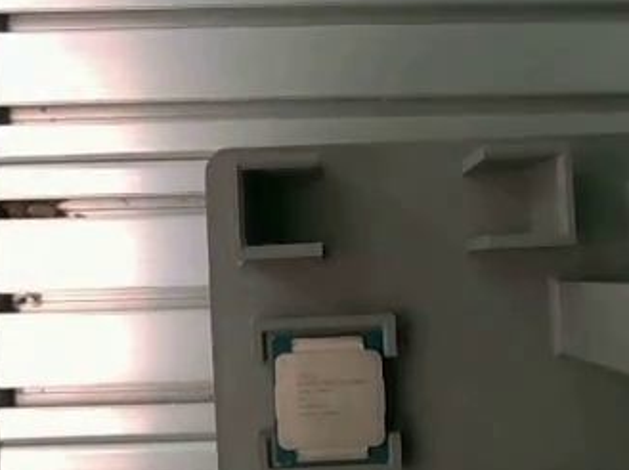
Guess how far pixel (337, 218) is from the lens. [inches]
Estimated at 12.3 in.
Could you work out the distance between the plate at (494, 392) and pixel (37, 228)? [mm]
Estimated: 203 mm.
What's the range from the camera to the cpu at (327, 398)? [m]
The cpu at (327, 398) sits about 0.296 m away.
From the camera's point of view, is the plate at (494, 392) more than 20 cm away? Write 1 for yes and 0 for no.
1
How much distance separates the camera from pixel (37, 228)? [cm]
32.1 cm or so.
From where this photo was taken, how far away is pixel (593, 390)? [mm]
It's roughly 310 mm from the lens.
